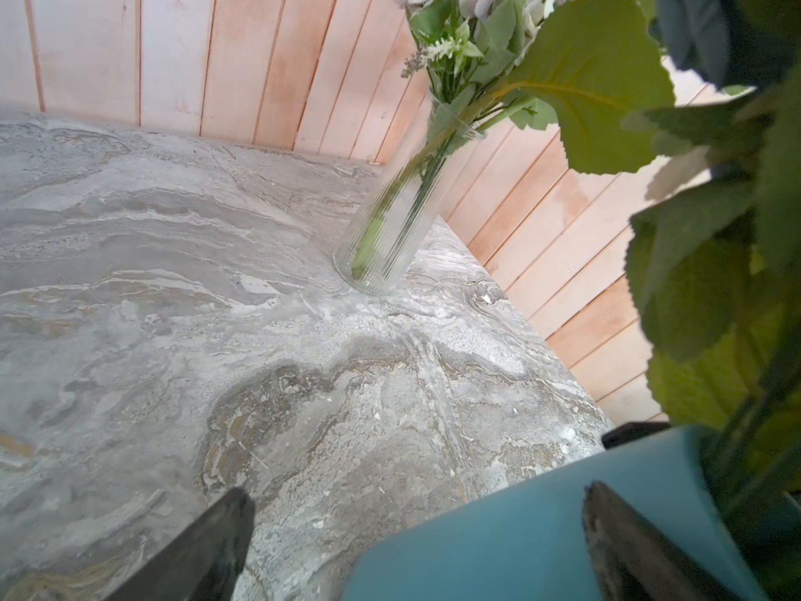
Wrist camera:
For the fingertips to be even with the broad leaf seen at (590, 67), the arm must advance 188 mm.
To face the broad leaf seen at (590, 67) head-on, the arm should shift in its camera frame up.
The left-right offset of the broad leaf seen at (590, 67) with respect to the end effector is 113 mm to the right.
